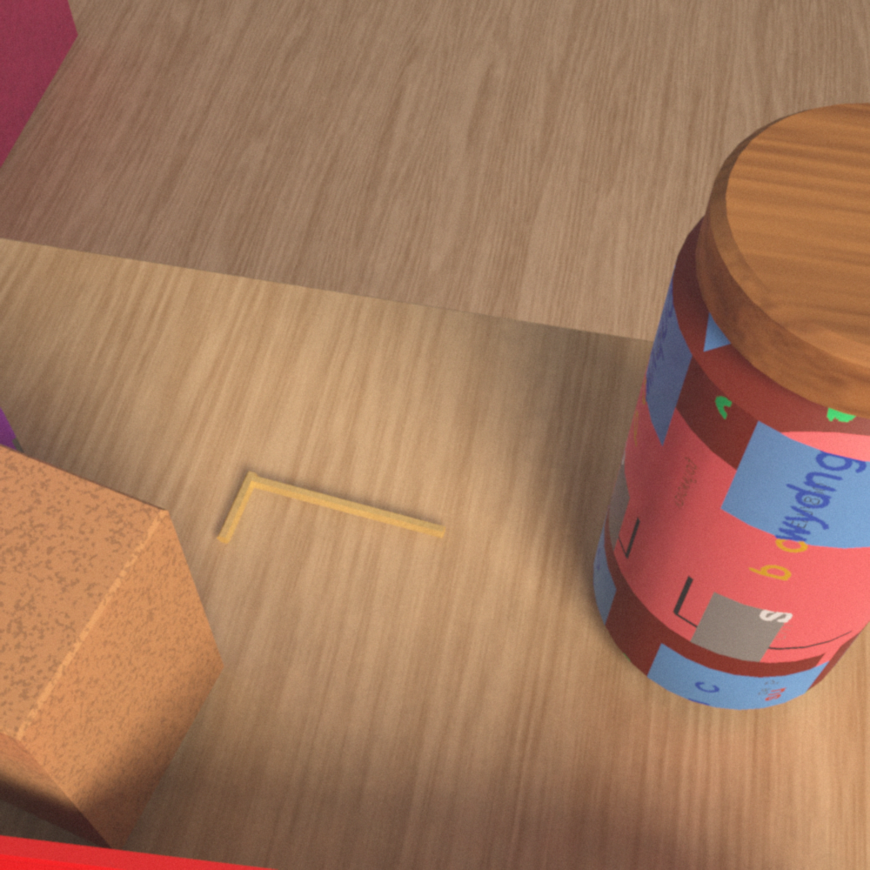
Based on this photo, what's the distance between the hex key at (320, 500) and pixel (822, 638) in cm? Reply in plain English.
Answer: A string stretched from the hex key at (320, 500) to pixel (822, 638) would measure 12.6 cm.
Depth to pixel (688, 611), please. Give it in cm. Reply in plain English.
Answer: The camera is separated from pixel (688, 611) by 22.9 cm.
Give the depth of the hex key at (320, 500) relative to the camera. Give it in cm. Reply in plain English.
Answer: The z-distance from the camera to the hex key at (320, 500) is 29.0 cm.
